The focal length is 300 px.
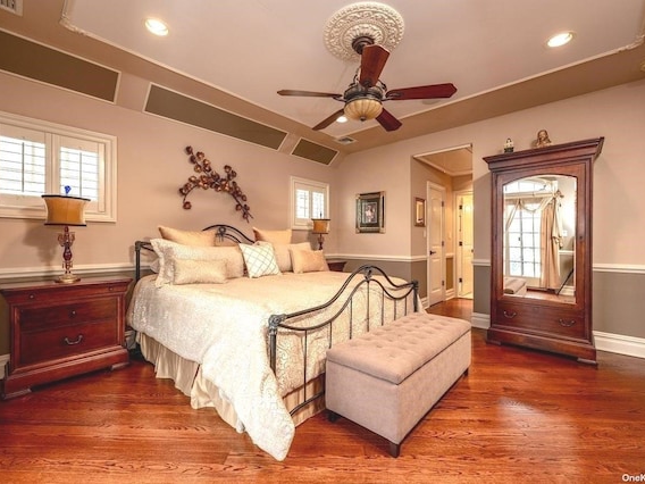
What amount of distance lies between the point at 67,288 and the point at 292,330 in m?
1.93

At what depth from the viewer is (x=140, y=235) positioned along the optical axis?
3274 mm

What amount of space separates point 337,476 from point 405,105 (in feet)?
11.6

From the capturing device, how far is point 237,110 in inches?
143

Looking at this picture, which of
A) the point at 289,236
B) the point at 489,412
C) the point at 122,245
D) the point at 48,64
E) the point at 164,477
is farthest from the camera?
the point at 289,236

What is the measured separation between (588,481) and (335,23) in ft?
10.1

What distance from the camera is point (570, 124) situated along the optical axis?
3.34 meters

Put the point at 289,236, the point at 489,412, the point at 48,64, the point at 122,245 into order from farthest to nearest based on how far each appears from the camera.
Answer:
the point at 289,236 > the point at 122,245 > the point at 48,64 > the point at 489,412

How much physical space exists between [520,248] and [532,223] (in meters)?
0.29

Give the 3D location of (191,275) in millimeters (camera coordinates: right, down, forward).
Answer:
(-1149, 294, 2631)

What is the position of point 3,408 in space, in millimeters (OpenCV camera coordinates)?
(-2209, 1154, 2082)

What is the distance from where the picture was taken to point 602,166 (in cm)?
317

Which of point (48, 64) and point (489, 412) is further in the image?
point (48, 64)

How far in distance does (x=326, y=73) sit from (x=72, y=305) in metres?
2.99

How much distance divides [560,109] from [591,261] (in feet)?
5.80

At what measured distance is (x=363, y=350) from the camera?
1.81 m

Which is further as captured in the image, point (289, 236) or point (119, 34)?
point (289, 236)

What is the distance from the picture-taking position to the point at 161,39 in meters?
2.37

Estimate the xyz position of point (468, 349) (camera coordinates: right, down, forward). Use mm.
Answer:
(1213, 892, 2494)

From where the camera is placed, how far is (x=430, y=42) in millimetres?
2401

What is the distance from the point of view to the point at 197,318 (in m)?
2.11

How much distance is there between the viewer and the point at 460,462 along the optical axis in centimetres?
157
